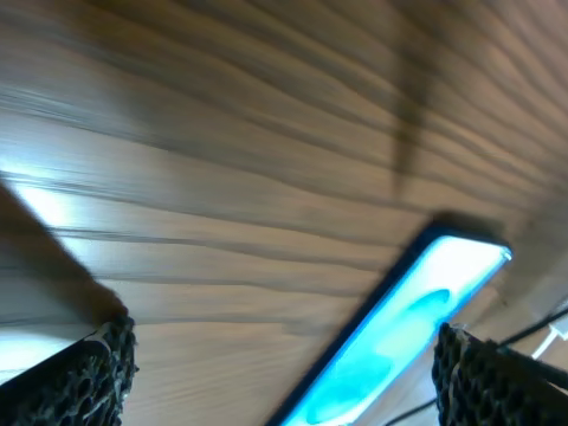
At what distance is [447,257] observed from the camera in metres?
0.153

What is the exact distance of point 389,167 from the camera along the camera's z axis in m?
0.108

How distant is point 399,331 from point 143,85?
0.524ft

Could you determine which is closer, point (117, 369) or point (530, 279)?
point (117, 369)

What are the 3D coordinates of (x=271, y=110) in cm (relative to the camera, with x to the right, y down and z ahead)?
(-0.2, -2.1, 7.7)

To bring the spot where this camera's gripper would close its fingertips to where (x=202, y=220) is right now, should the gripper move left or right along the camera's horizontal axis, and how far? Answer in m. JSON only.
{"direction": "left", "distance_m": 0.017}

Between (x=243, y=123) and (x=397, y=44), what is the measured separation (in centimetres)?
3.8

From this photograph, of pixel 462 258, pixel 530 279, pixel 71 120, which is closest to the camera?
pixel 71 120

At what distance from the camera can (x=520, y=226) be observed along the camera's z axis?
194 mm

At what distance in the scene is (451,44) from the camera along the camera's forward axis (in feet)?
0.298

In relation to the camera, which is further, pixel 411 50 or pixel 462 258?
pixel 462 258

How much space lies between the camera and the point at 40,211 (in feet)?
0.217

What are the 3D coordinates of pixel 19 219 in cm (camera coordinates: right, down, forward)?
(-4.5, 0.1, 6.5)

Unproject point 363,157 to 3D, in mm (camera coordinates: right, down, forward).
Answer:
(21, -14, 100)

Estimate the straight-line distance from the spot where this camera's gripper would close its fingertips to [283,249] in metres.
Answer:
0.027

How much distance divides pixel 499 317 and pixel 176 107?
319 millimetres

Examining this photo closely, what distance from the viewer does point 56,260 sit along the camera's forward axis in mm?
74

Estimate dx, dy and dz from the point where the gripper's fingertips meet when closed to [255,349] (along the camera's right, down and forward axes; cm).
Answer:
(-0.9, 1.4, 4.0)

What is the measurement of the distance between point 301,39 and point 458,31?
43mm

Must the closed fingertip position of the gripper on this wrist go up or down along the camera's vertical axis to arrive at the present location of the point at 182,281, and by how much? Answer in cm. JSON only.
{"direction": "up", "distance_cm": 1.7}

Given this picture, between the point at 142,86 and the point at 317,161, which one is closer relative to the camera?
the point at 142,86

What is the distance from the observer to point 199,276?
9.7cm

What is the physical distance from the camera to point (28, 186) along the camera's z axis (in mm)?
62

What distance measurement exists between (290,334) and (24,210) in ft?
0.325

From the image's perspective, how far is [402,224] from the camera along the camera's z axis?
0.432ft

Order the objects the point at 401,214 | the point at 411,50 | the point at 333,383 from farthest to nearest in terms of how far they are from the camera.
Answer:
1. the point at 333,383
2. the point at 401,214
3. the point at 411,50
